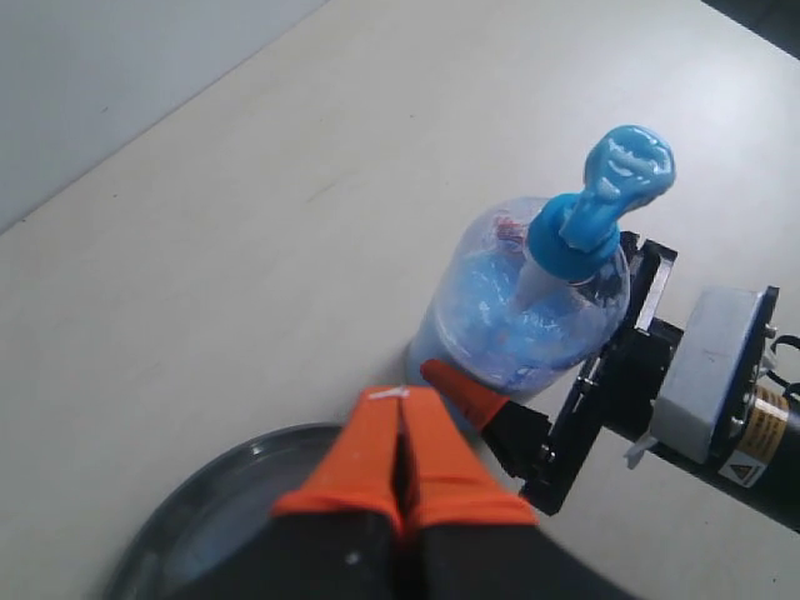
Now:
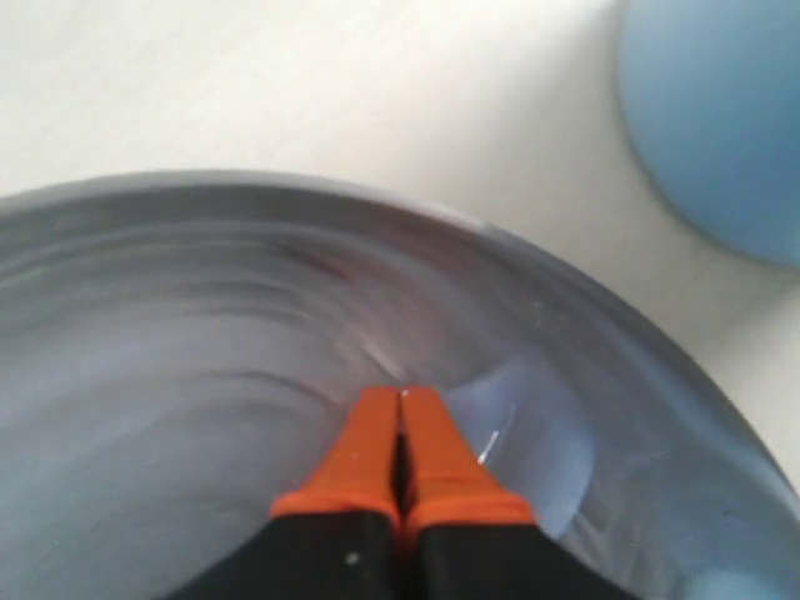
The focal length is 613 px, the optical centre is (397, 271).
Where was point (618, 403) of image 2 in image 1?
hidden
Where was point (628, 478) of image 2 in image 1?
hidden
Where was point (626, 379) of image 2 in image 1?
hidden
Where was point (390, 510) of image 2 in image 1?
on the gripper
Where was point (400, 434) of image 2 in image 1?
on the gripper
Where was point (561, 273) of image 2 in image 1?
hidden
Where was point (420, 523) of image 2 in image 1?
on the gripper
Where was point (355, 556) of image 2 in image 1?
on the gripper
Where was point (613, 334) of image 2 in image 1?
hidden
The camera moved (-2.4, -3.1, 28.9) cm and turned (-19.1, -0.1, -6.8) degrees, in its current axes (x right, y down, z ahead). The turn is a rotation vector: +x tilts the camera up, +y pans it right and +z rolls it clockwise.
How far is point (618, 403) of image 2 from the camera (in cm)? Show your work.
Same point in image 1: hidden, so can't triangulate
Depth ≈ 13.0 cm
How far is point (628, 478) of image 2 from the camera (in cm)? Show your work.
Same point in image 1: hidden, so can't triangulate
Depth ≈ 13.0 cm
